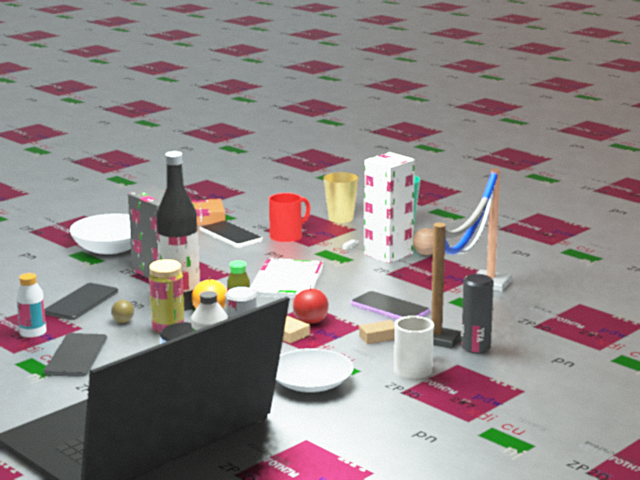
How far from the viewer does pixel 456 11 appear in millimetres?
5261

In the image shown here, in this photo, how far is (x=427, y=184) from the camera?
10.557ft

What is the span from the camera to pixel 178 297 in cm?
239.3

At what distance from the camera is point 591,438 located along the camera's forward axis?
2.04 metres

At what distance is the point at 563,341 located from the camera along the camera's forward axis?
2.38 m

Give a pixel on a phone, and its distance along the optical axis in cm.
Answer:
[76, 355], 231.4 cm

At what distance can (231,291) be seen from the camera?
2257 mm

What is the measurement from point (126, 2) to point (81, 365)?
3.45 metres

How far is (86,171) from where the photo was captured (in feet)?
10.93

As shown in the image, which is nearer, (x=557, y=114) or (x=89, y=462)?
(x=89, y=462)

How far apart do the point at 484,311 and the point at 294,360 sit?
0.34 metres

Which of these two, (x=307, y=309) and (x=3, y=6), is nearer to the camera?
(x=307, y=309)

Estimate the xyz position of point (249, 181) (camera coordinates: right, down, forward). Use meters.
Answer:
(-0.174, -0.144, 3.248)

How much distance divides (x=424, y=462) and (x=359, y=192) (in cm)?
126.7

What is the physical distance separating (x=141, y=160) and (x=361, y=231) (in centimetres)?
77.2

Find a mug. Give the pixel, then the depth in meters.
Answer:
(413, 347), 2.219 meters

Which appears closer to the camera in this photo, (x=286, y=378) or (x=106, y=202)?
(x=286, y=378)

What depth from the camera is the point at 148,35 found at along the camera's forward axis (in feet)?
15.97

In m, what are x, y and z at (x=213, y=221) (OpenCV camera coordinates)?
(-0.239, -0.042, 2.960)
